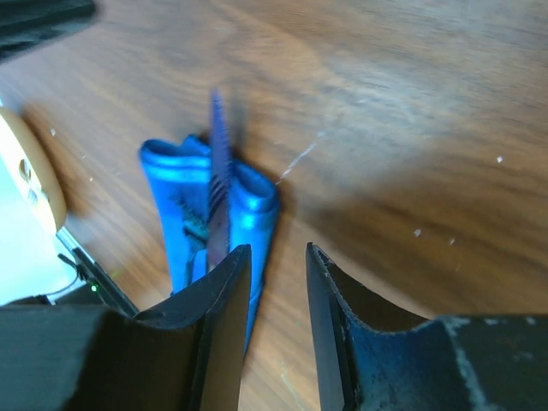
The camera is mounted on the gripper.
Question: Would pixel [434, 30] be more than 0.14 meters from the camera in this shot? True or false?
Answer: False.

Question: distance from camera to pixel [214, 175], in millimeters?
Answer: 171

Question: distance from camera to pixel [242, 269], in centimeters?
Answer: 11.4

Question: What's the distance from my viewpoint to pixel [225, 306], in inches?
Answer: 3.2

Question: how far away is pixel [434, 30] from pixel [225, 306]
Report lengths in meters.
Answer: 0.093

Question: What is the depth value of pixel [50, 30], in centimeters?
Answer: 10.7

